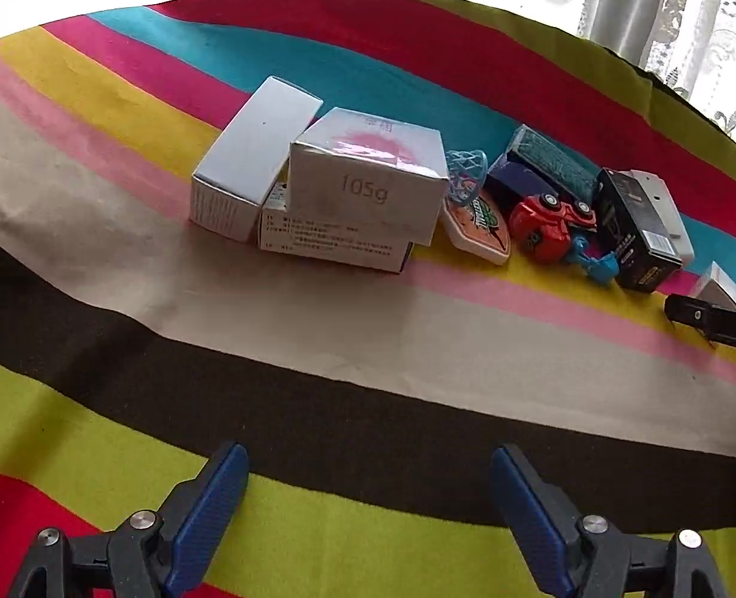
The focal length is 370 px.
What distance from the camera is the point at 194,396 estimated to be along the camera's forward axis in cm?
12.9

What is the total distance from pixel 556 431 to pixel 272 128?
0.19 metres

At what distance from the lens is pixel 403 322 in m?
0.17

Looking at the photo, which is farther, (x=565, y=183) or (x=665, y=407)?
(x=565, y=183)

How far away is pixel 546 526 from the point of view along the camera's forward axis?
68 millimetres

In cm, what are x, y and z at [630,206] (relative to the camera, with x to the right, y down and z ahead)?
(17.6, -6.9, 19.9)

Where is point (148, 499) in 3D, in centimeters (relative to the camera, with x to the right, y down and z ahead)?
(-7.8, 6.7, 9.9)

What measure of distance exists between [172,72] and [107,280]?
15.1 centimetres

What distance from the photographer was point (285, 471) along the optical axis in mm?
114

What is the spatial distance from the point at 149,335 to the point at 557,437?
0.594 feet

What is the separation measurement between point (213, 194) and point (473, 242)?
13.1cm

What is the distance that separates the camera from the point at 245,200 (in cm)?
15.4

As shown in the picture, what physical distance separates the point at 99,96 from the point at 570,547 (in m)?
0.28

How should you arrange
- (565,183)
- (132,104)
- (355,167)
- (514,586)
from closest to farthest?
1. (514,586)
2. (355,167)
3. (132,104)
4. (565,183)

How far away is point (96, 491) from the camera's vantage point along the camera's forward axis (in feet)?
0.31

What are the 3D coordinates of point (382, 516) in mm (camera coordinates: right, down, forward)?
(5, 71, 106)

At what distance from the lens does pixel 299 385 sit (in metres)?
0.14

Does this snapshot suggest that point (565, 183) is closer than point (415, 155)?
No

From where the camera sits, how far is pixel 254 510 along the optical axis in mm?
103

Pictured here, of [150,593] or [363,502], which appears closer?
[150,593]

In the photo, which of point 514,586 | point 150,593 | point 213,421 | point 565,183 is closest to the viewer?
point 150,593

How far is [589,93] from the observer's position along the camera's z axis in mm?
230

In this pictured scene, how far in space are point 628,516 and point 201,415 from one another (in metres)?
0.18
